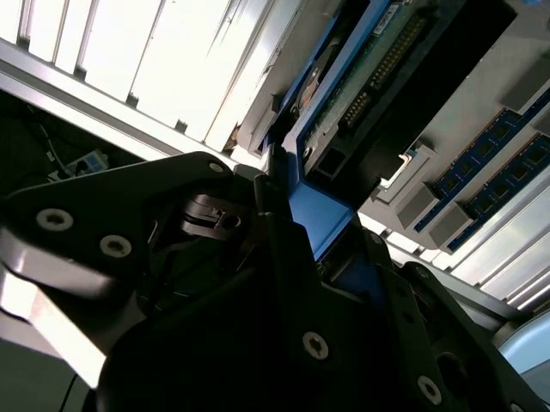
Prompt: How far off is the disk @ (x=371, y=76) from whoever took this picture?
1) 17 centimetres
2) 27 centimetres
3) 11 centimetres
Response: 3

Prompt: Tell me the distance from the camera to pixel (x=223, y=225).
1) 24 centimetres
2) 11 centimetres
3) 16 centimetres
Response: 2

Prompt: Quick one: pixel (x=447, y=230) nearer the lens than pixel (x=523, y=374)?
1) No
2) Yes
Response: 2

Prompt: how much deeper in the frame is pixel (x=296, y=15) than pixel (x=308, y=89)
1) 3 centimetres
2) 5 centimetres
Response: 1

Prompt: Could you work out the distance between the disk @ (x=371, y=76) and pixel (x=296, y=15)?
1) 26 centimetres
2) 14 centimetres
Response: 2

